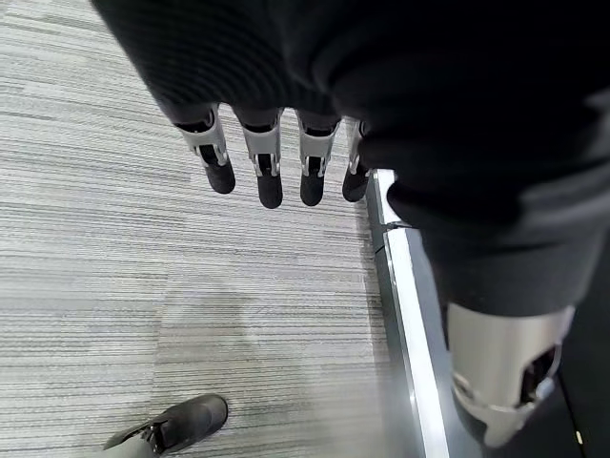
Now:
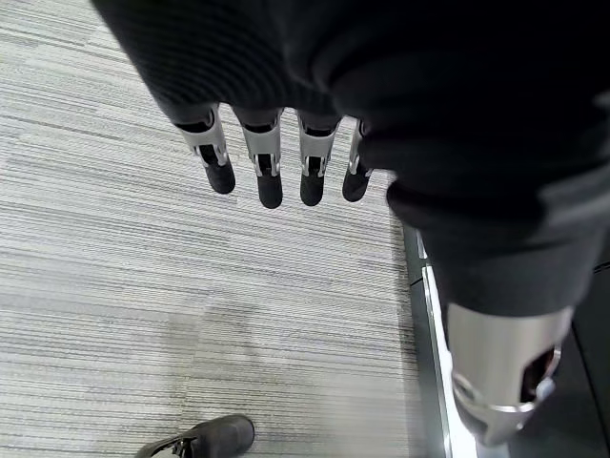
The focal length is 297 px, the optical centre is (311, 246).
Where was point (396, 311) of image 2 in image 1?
[362, 279]
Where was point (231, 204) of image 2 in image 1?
[186, 182]
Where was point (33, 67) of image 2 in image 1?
out of view
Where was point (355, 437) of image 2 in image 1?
[329, 402]
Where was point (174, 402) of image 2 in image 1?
[142, 389]
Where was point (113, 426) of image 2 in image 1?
[79, 419]
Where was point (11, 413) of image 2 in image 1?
out of view
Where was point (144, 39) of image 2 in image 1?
on the gripper
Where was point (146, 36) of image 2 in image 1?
on the gripper
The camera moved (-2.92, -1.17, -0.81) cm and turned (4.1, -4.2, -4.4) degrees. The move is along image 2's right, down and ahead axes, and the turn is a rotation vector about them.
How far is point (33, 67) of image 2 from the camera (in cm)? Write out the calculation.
Same point in image 1: out of view, so can't triangulate
Depth: about 61.4 cm
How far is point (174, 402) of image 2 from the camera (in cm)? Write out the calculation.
Same point in image 1: (142, 389)
Lens distortion: small
Corrected for the turn = (142, 389) rotated by (-4.1, 4.2, 4.4) degrees = (153, 397)
Shift in x = 153 - 174 = -21 px
Pixels from centre = 153 - 311 = -158 px
Depth = (focal length * move right - pixels from centre * move ahead) / shift = (297 * (-2.92) - (-158) * (-0.81)) / (-21) = (-867.24 - 127.98) / (-21) = -995.22 / (-21) = 47.4 cm
